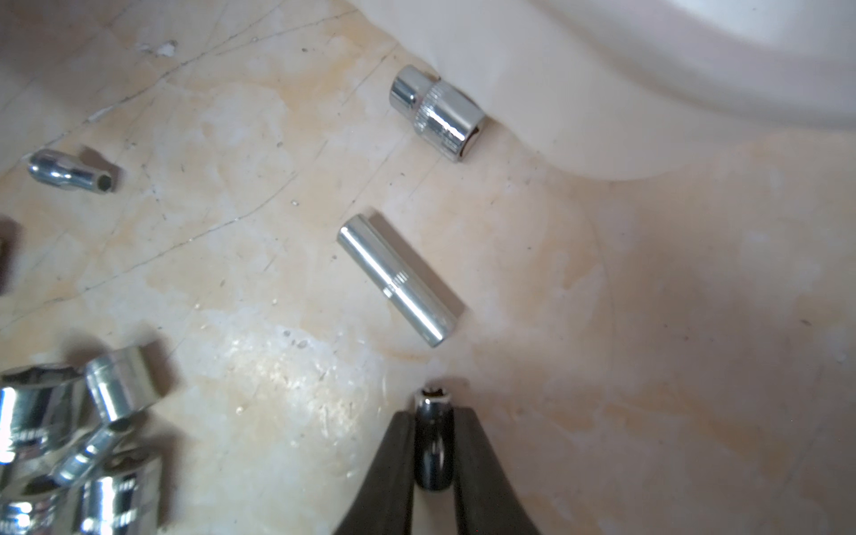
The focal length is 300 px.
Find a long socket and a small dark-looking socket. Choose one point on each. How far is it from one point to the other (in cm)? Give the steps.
Long socket: at (401, 279), depth ≈ 9.5 cm
Small dark-looking socket: at (433, 454), depth ≈ 8.8 cm
Gap across the image ≈ 4.9 cm
Depth gap = 9.5 - 8.8 = 0.7 cm
Straight-line distance = √(gap across the image² + depth gap²) = √(4.9² + 0.7²) = 4.9 cm
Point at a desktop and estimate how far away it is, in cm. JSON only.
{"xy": [648, 325], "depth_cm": 10.2}
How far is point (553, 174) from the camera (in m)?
0.105
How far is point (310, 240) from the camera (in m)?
0.106
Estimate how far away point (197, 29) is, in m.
0.111
